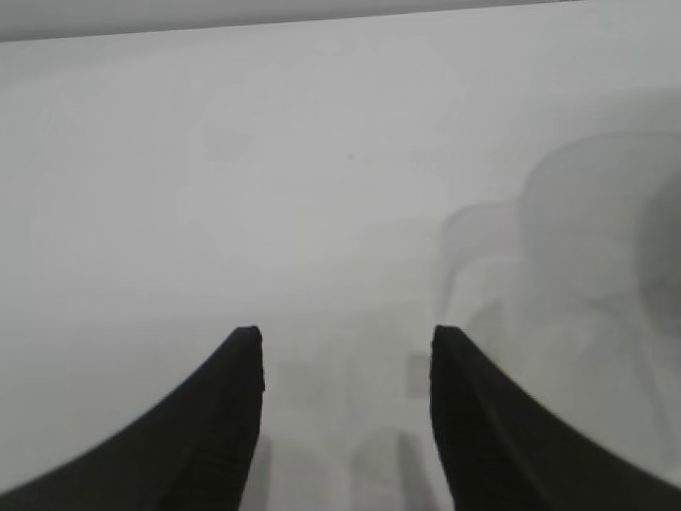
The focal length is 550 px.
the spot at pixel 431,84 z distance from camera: 13.0 in
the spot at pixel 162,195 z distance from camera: 10.5 in
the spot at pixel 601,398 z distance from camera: 7.1 in
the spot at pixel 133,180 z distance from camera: 10.9 in
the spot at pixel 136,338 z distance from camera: 8.0 in
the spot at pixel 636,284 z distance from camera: 8.4 in
